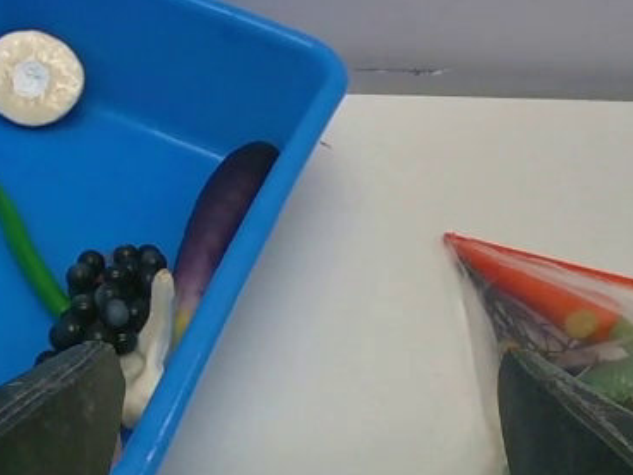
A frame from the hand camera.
Of the spot at pixel (599, 28) and the spot at pixel (126, 262), which one is farther from the camera? Format: JSON
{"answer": "spot at pixel (599, 28)"}
The spot at pixel (57, 195) or the spot at pixel (90, 453): which one is farther away from the camera? Format: JSON
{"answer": "spot at pixel (57, 195)"}
Can you tell me which is farther away, the spot at pixel (214, 111) or the spot at pixel (227, 353)? Format: JSON
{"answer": "spot at pixel (214, 111)"}
